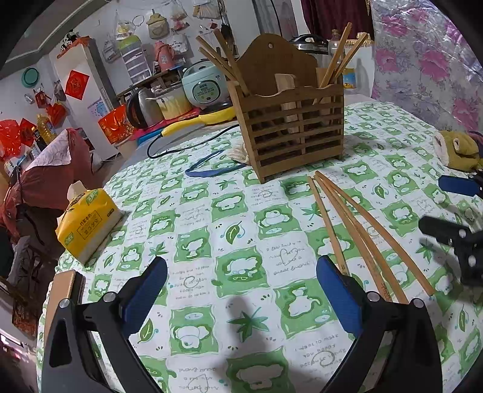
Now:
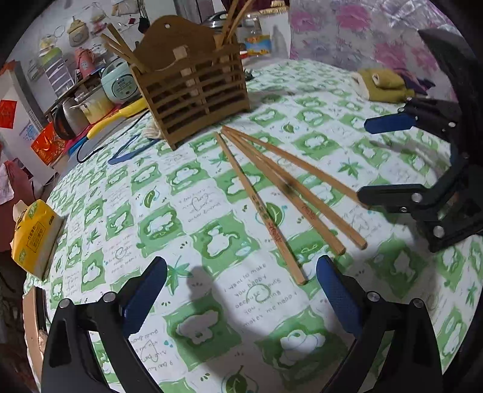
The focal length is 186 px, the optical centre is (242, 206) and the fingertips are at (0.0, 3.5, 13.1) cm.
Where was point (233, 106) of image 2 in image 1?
[328, 151]
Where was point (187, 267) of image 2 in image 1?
[265, 320]
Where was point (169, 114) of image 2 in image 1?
[266, 146]
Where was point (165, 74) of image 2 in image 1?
[268, 103]
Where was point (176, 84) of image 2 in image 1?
[278, 116]
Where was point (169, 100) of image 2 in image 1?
[269, 132]
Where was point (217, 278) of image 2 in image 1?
[291, 337]
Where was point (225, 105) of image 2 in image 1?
[321, 148]
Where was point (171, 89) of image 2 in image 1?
[272, 120]
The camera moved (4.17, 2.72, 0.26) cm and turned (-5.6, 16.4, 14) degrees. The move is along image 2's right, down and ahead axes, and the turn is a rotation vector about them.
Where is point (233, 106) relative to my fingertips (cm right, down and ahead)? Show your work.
In image 1: (328, 151)
Lens distortion: too large to triangulate
Depth by eye ≈ 25.4 cm
Right of the camera ≈ -1.3 cm
Down from the camera ≈ -15.1 cm
From the fingertips = (right, down, depth) - fingertips = (-1.3, -15.1, 25.4) - (0.0, 3.5, 13.1) = (-1.3, -18.6, 12.3) cm
Between the fingers? no
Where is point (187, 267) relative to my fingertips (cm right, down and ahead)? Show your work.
In image 1: (265, 320)
Lens distortion: too large to triangulate
Depth by eye ≈ 13.1 cm
Right of the camera ≈ -4.1 cm
Down from the camera ≈ 4.6 cm
From the fingertips = (right, down, depth) - fingertips = (-4.1, 4.6, 13.1) - (0.0, 3.5, 13.1) = (-4.1, 1.1, 0.0) cm
Between the fingers? maybe
